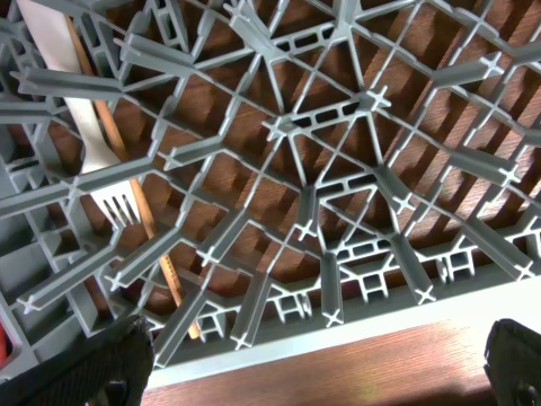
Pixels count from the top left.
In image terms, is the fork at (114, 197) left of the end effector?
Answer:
Yes.
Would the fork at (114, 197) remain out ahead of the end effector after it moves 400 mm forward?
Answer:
No.
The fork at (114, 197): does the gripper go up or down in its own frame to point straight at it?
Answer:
Down.
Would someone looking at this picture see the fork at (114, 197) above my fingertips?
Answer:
Yes.
